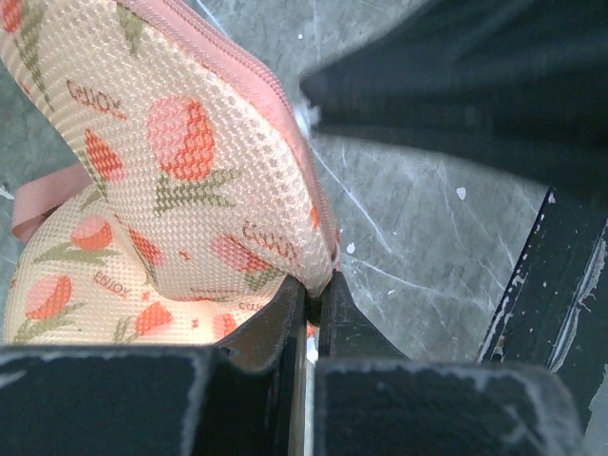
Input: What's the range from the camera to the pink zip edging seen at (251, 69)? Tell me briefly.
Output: Estimated at 111 mm.
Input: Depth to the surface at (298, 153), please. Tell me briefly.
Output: Roughly 110 mm.
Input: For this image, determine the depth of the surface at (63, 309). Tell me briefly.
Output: About 248 mm.
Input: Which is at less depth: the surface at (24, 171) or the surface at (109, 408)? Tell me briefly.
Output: The nearer one is the surface at (109, 408).
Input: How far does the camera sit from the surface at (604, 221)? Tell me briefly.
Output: Approximately 348 mm.
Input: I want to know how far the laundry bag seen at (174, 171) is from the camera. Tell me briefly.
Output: The camera is 131 mm from the laundry bag seen at (174, 171).
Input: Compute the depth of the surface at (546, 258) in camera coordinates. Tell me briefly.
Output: It's roughly 338 mm from the lens.
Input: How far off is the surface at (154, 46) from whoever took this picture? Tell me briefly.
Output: I'd say 110 mm.
